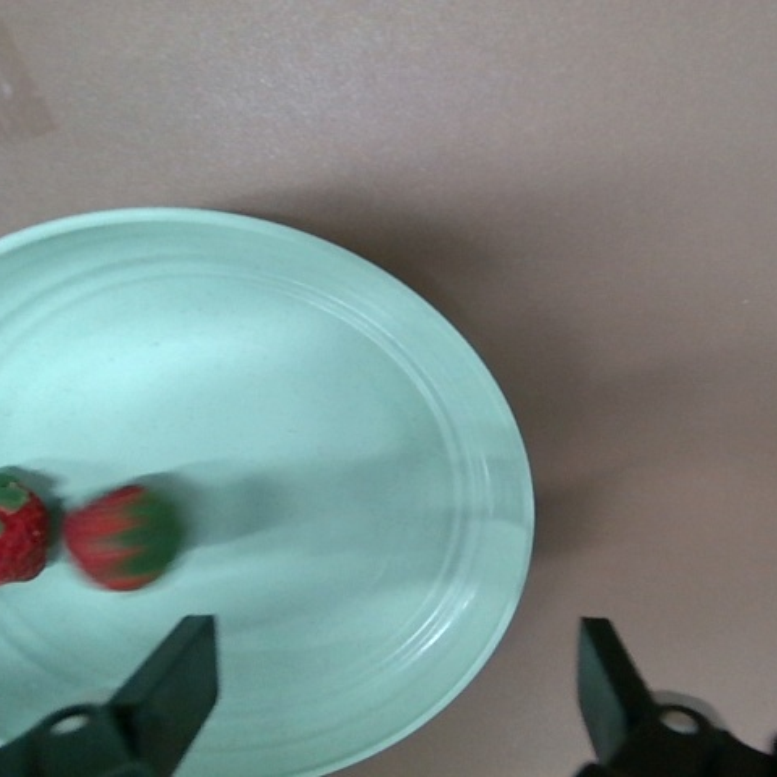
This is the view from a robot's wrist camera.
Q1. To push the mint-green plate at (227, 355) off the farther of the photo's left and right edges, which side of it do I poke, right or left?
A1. Left

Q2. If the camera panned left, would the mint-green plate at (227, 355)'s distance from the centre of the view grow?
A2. No

